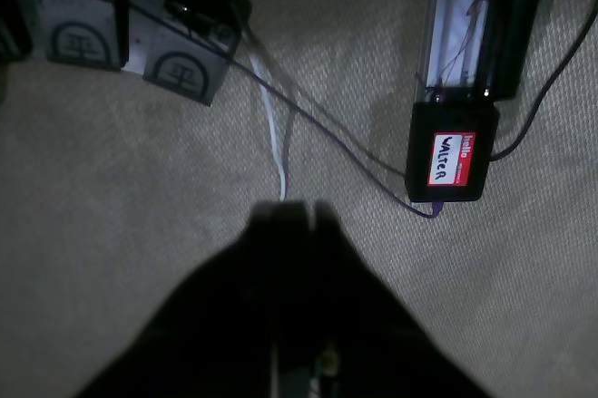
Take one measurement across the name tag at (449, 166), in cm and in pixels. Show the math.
Physical span ≈ 6.8 cm
Edge pixels: (447, 185), (455, 132)
Span in pixels = √((455 - 447)² + (185 - 132)²) = 54 px
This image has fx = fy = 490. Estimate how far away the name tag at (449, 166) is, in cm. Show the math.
Distance = focal length · physical span / span in pixels = 490 · 6.8 / 54 = 61.7 cm
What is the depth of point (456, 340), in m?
0.93
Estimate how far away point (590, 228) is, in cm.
75.1
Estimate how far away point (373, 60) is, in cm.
62.9
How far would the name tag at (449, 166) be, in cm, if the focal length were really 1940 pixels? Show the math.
Distance = focal length · physical span / span in pixels = 1940 · 6.8 / 54 = 244.3 cm
